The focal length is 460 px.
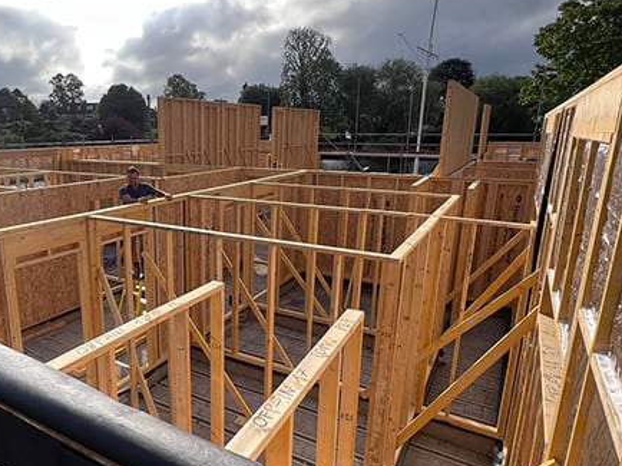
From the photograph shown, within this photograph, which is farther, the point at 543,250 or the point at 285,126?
the point at 285,126

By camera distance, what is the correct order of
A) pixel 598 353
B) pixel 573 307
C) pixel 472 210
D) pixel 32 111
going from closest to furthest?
pixel 598 353, pixel 573 307, pixel 472 210, pixel 32 111

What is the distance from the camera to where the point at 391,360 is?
169 inches

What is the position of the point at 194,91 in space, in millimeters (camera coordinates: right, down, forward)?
(-17459, -20631, 65102)

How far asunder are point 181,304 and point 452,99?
11.4 meters

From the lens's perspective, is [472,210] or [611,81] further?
[472,210]

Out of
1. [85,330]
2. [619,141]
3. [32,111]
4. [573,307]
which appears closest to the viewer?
[619,141]

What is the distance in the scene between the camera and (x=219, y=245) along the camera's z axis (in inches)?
214

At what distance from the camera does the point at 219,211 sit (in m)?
6.96

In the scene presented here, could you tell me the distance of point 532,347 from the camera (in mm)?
4121

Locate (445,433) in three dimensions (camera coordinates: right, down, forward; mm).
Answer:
(1467, 2350, 5717)

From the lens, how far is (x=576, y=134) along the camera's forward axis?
4.29m

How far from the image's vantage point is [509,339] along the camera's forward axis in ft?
14.7

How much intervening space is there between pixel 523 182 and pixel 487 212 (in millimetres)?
887

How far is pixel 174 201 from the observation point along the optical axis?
6280 millimetres

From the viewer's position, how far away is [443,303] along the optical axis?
7.10m

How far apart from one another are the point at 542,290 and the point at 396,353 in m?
1.36

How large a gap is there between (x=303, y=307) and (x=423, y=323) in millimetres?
3058

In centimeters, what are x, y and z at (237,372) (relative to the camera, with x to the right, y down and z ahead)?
(-108, 196, 627)

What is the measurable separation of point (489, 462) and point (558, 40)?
73.8ft

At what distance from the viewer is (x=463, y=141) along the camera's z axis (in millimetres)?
16417

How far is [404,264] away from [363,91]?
4666 centimetres

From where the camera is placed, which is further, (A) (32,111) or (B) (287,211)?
(A) (32,111)
